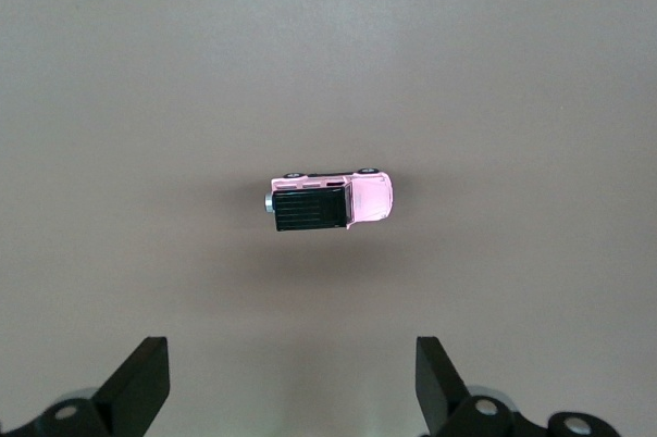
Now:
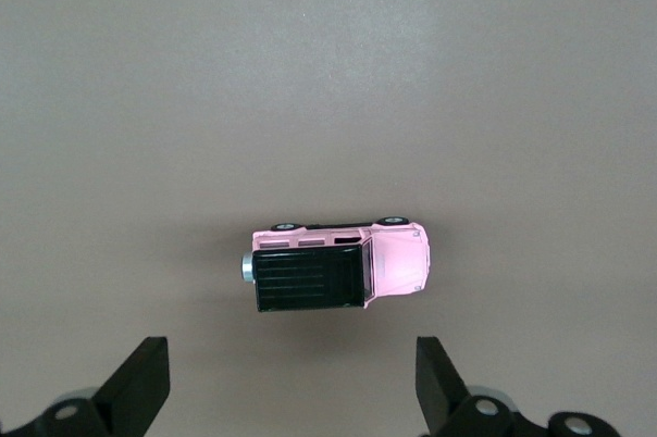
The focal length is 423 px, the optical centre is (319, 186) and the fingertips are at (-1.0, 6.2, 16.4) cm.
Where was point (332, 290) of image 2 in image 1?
[325, 216]
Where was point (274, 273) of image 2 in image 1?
[287, 205]
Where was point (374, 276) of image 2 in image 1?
[353, 208]
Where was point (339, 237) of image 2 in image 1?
[330, 182]
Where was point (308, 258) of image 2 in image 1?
[309, 195]
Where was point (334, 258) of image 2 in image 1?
[326, 195]
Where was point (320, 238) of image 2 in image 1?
[317, 182]
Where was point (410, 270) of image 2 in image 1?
[378, 204]
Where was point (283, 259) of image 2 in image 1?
[293, 196]
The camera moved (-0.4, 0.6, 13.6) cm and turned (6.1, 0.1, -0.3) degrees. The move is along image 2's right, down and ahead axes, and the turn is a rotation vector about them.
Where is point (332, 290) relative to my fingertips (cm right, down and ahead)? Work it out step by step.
In image 1: (325, 216)
Lens distortion: small
Corrected for the turn = (325, 216) rotated by (-6.1, -0.1, 0.3) degrees = (324, 262)
Shift in y = 262 − 290 = -28 px
Pixels from centre = 262 − 186 = 76 px
Depth = (focal length × move down − pixels from centre × move ahead) / shift = (423 × 0.6 − 76 × 13.6) / (-28) = (253.8 − 1033.6) / (-28) = -779.8 / (-28) = 27.8 cm
Right of the camera = (x − centre x) × depth / focal length = (332 − 319) × 27.8 / 423 = 0.9 cm
Down from the camera = (y − centre y) × depth / focal length = (290 − 186) × 27.8 / 423 = 6.8 cm
Offset = (right, down, depth) − fingertips = (0.9, 6.8, 27.8) − (-1.0, 6.2, 16.4) = (1.9, 0.6, 11.4) cm
If I closed now, would that point be between the fingertips? no
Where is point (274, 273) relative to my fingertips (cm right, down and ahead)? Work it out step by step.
In image 1: (287, 205)
Lens distortion: small
Corrected for the turn = (287, 205) rotated by (-6.1, -0.1, 0.3) degrees = (286, 250)
Shift in y = 250 − 273 = -23 px
Pixels from centre = 250 − 186 = 64 px
Depth = (focal length × move down − pixels from centre × move ahead) / shift = (423 × 0.6 − 64 × 13.6) / (-23) = (253.8 − 870.4) / (-23) = -616.6 / (-23) = 26.8 cm
Right of the camera = (x − centre x) × depth / focal length = (274 − 319) × 26.8 / 423 = -2.9 cm
Down from the camera = (y − centre y) × depth / focal length = (273 − 186) × 26.8 / 423 = 5.5 cm
Offset = (right, down, depth) − fingertips = (-2.9, 5.5, 26.8) − (-1.0, 6.2, 16.4) = (-1.9, -0.7, 10.4) cm
If I closed now, would that point be between the fingertips? no
